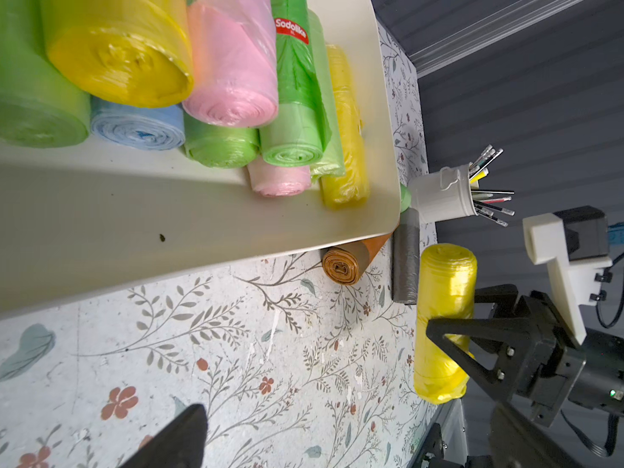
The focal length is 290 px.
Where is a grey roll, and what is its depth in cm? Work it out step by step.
Pixel: (407, 232)
Edges: (405, 210), (405, 304)
Size in pixels = 304 - 210 = 94 px
Actual size ≈ 14.1 cm
Depth = focal length * actual size / size in pixels = 290 * 14.1 / 94 = 43.5 cm
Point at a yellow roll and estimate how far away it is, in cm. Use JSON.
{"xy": [118, 45], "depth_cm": 10.6}
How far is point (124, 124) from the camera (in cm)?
14.6
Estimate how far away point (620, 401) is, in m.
0.197
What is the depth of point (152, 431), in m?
0.171
